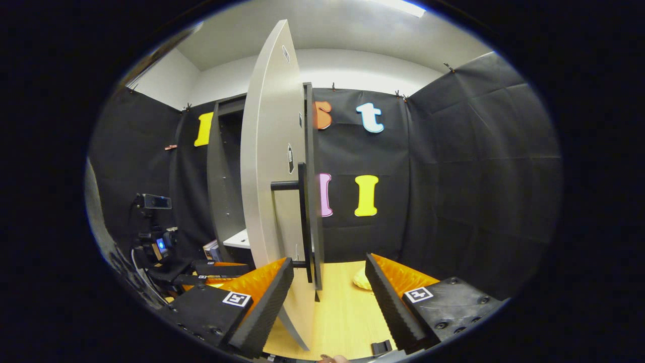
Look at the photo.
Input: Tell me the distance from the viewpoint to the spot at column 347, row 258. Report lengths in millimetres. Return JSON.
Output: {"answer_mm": 1008}
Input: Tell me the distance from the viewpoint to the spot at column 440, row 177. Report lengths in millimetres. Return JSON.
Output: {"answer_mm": 752}
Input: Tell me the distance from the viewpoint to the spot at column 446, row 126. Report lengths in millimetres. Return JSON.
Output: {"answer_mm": 654}
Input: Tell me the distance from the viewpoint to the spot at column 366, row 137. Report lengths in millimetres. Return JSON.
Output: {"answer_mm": 980}
